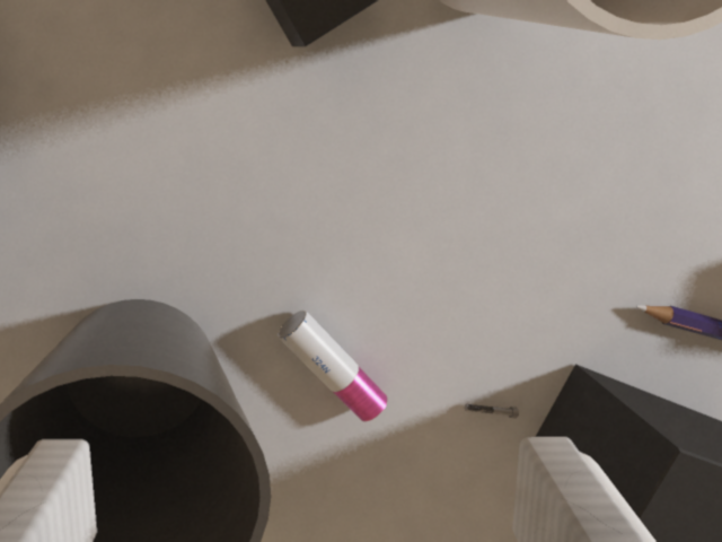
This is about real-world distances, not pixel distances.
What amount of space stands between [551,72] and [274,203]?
0.370 feet

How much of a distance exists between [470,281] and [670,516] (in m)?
0.11

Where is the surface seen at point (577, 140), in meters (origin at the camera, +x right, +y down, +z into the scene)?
(0.082, -0.050, 0.278)

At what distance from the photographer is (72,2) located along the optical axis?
0.736ft

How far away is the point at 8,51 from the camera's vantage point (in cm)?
22.4

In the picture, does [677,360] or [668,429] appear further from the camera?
[677,360]

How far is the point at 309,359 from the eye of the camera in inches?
10.45

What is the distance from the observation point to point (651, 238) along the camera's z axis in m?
0.30

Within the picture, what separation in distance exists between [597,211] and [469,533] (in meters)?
0.15

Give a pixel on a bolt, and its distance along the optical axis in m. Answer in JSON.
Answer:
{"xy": [493, 410], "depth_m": 0.302}

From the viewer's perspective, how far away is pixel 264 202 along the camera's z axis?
258 millimetres

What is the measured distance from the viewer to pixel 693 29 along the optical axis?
6.28 inches

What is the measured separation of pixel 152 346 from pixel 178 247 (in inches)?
2.55

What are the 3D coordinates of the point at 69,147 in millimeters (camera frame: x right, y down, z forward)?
(-99, -42, 237)

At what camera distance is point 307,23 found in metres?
0.21

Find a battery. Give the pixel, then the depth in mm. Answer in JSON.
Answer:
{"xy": [333, 366], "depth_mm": 267}

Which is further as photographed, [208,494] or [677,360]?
[677,360]

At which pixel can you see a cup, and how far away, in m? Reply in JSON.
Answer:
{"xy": [133, 430], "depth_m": 0.268}

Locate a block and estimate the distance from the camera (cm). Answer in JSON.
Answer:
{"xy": [676, 463], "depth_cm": 24.5}

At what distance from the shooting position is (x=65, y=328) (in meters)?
0.25
